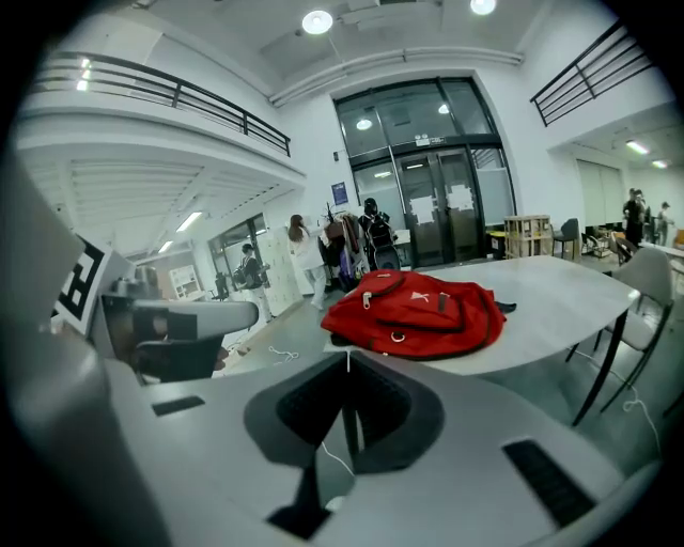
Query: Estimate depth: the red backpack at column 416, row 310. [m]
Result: 0.37
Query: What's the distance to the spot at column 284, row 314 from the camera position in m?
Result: 2.92
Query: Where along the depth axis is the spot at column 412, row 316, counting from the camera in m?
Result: 0.37
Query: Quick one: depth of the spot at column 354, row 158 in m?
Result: 3.09
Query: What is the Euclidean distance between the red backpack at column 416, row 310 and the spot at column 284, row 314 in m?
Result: 2.98
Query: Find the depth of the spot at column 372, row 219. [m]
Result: 2.04
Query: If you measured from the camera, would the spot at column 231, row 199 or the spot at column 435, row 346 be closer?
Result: spot at column 435, row 346
